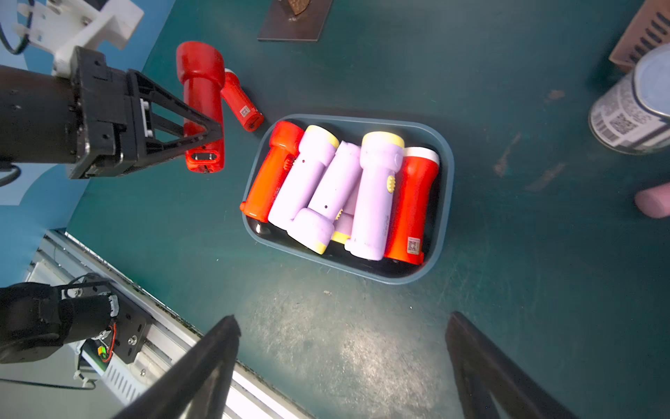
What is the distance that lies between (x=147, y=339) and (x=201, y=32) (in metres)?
0.60

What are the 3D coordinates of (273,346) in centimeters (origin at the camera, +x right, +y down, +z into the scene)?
(-8.3, 18.7, 32.0)

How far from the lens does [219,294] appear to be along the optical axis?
0.36 metres

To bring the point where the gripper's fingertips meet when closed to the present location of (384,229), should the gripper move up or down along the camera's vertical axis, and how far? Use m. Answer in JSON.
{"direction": "up", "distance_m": 0.022}

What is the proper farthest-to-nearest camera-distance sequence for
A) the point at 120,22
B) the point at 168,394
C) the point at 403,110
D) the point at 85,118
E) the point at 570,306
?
the point at 403,110, the point at 570,306, the point at 120,22, the point at 85,118, the point at 168,394

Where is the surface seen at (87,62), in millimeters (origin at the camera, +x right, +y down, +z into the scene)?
(-167, -86, 158)

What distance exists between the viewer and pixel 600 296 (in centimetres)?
23.2

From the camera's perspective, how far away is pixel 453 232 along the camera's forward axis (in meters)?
0.29

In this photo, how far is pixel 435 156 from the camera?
0.836 feet

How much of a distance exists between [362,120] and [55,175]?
670 mm

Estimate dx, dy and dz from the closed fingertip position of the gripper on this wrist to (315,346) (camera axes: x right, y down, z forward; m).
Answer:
(-0.024, 0.126, 0.208)

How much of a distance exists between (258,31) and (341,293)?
0.50m

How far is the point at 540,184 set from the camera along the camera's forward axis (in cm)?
27.0

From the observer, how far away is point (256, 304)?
342 mm

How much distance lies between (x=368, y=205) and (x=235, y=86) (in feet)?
1.08

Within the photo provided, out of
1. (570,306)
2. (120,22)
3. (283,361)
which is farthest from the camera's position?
(283,361)

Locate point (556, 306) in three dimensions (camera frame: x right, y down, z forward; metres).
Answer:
(0.227, 0.102, 0.240)

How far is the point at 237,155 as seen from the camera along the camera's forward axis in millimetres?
420

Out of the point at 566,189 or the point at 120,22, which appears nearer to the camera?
the point at 120,22

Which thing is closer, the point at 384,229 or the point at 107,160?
the point at 107,160

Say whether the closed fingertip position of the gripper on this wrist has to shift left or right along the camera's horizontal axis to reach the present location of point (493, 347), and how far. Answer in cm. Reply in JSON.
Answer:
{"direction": "right", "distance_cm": 5.0}

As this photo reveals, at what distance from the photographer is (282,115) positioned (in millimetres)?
409

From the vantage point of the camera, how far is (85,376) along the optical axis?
15.79 inches

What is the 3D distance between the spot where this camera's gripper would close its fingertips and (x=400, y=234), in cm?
16.7

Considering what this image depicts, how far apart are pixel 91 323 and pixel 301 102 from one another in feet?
1.55

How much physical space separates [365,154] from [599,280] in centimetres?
26.3
